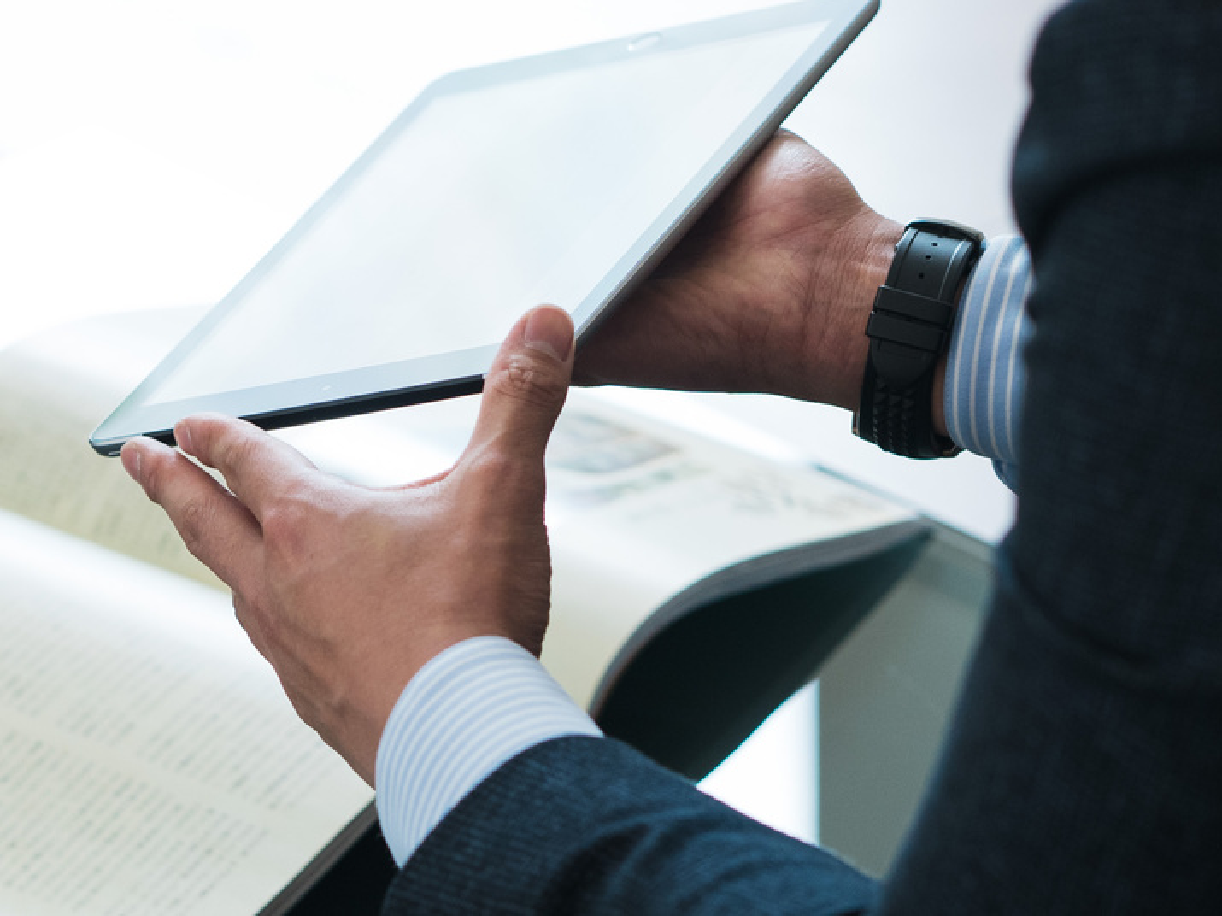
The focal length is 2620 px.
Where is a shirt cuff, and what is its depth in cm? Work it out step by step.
Position in the image: (992, 358)
Opposite edges: (998, 240), (1005, 482)
Size in the image = √((1005 - 998)² + (482 - 240)²) = 242 px
Physical size ≈ 7.2 cm
Distance from the camera = focal length · physical size / size in the image = 2620 · 7.2 / 242 = 78.0 cm
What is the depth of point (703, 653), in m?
0.788
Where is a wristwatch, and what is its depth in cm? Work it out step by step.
Position in the image: (915, 337)
Opposite edges: (891, 452), (939, 221)
Size in the image = √((939 - 891)² + (452 - 221)²) = 236 px
Physical size ≈ 7.1 cm
Distance from the camera = focal length · physical size / size in the image = 2620 · 7.1 / 236 = 78.8 cm
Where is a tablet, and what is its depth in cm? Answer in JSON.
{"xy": [493, 216], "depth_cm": 75.9}
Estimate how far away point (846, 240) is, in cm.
81.0
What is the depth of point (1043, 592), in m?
0.511
